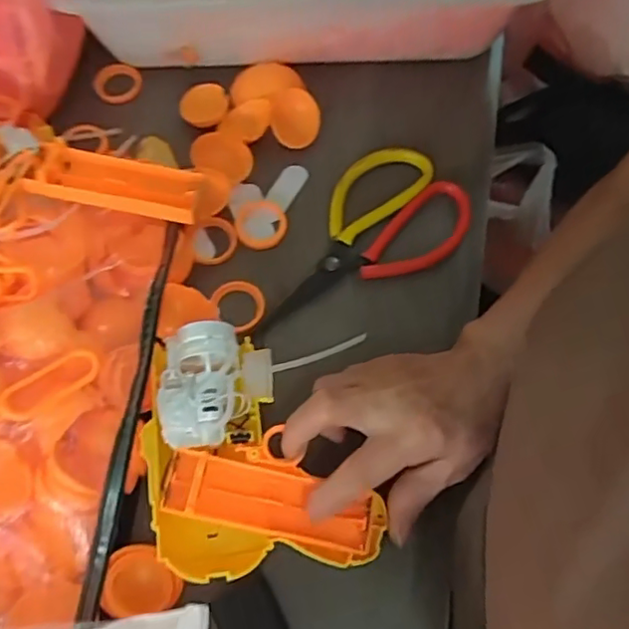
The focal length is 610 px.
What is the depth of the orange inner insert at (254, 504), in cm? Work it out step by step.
Edges: (168, 469), (368, 515)
Real span ≈ 11.0 cm
Span in the image = √((368 − 168)² + (515 − 469)²) = 205 px
Depth = focal length × real span ÷ span in the image = 610 × 11.0 ÷ 205 = 32.7 cm
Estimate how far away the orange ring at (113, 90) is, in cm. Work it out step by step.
Edges: (92, 83), (143, 83)
Real span ≈ 3.9 cm
Span in the image = 143 − 92 = 51 px
Depth = focal length × real span ÷ span in the image = 610 × 3.9 ÷ 51 = 46.6 cm
